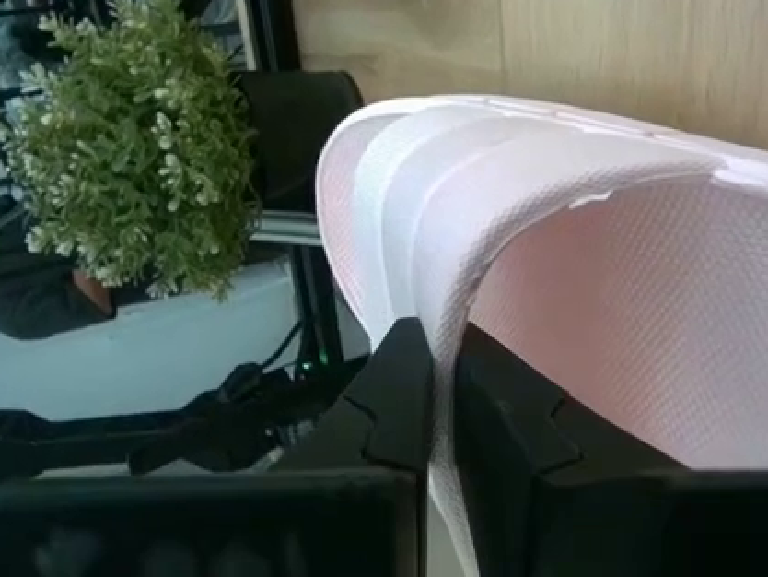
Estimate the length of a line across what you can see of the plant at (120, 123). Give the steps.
Actual size: about 17.0 cm
Edge pixels: (88, 22), (173, 291)
Size in the image = sqrt((173 - 88)^2 + (291 - 22)^2) = 282 px
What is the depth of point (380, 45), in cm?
36.1
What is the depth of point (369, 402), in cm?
7.3
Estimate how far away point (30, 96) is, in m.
0.336
